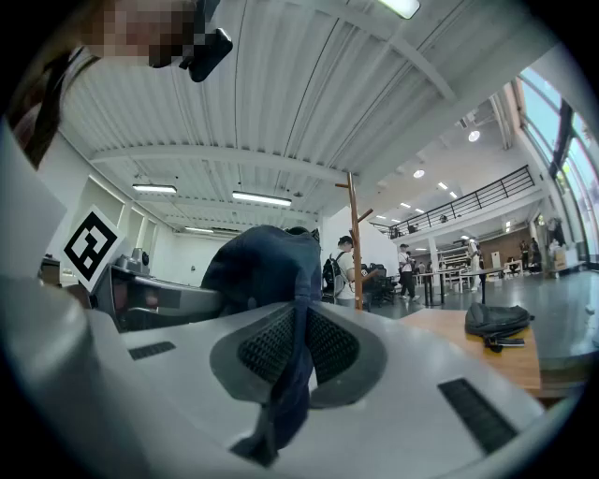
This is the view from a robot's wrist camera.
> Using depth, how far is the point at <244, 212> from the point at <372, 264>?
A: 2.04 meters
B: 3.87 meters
B: 3.87 meters
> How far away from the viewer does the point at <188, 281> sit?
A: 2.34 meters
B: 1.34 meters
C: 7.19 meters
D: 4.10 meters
D: 4.10 meters
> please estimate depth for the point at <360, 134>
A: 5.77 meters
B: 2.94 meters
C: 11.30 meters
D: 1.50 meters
D: 1.50 meters
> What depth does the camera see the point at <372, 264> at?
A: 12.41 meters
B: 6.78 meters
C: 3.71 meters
C: 3.71 meters
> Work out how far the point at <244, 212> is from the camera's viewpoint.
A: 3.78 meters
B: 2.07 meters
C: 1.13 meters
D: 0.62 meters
A: 3.78 meters
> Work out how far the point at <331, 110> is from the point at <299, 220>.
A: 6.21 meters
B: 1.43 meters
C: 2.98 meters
C: 2.98 meters
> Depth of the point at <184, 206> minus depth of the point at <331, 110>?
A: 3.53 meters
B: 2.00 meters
B: 2.00 meters
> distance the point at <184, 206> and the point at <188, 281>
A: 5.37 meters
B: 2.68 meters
B: 2.68 meters
